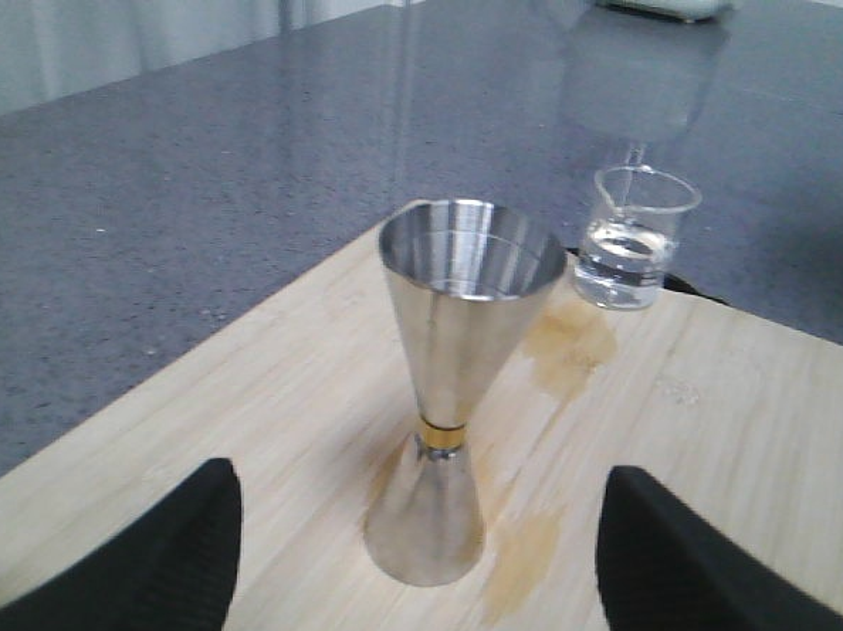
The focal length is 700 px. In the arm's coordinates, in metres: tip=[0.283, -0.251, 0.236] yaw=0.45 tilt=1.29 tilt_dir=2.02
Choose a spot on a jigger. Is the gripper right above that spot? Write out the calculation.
Jigger: at (453, 384)
Spot straight below the gripper: below the image
Error right in the image ≈ 0.009 m
Error up in the image ≈ 0.061 m
Image right, in the arm's axes = (cos(yaw), sin(yaw)) = (cos(0.45), sin(0.45)) = (0.900, 0.435)
Image up, in the arm's axes = (-sin(yaw), cos(yaw)) = (-0.435, 0.900)
Move = error right × image right + error up × image up = 0.009 × (0.900, 0.435) + 0.061 × (-0.435, 0.900) = (-0.018, 0.059) m
New position = tip + move = (0.283, -0.251) + (-0.018, 0.059) = (0.265, -0.192) m
Distance to move = √((-0.018)² + 0.059²) = 0.062 m
Lined up (within 0.02 m)? 0.062 ≥ 0.02, so no
